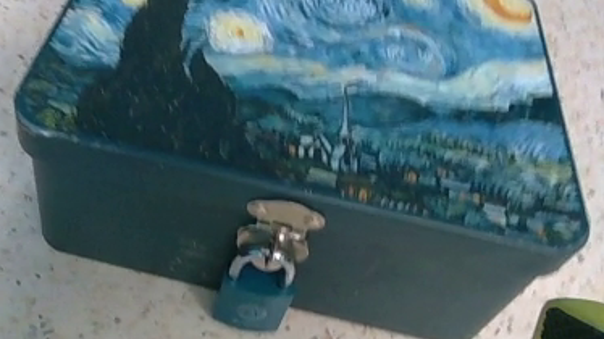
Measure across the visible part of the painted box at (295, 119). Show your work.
Real size ≈ 17.3 cm
Edges: (36, 59), (579, 186)
Size in the image = sqrt((579 - 36)^2 + (186 - 59)^2) = 558 px
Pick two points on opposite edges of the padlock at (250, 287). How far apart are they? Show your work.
Real size ≈ 2.4 cm
Edges: (223, 278), (292, 301)
Size in the image = sqrt((292 - 223)^2 + (301 - 278)^2) = 73 px
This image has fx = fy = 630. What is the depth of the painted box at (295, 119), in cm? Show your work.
Distance from the camera = focal length * real size / size in the image = 630 * 17.3 / 558 = 19.5 cm
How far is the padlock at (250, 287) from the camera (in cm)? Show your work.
Distance from the camera = focal length * real size / size in the image = 630 * 2.4 / 73 = 20.7 cm
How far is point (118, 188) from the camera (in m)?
0.197
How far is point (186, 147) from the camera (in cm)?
18.5
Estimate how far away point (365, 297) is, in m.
0.215
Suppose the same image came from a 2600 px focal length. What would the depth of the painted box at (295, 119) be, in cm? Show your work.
Distance from the camera = focal length * real size / size in the image = 2600 * 17.3 / 558 = 80.6 cm
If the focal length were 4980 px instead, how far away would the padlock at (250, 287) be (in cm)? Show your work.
Distance from the camera = focal length * real size / size in the image = 4980 * 2.4 / 73 = 163.7 cm
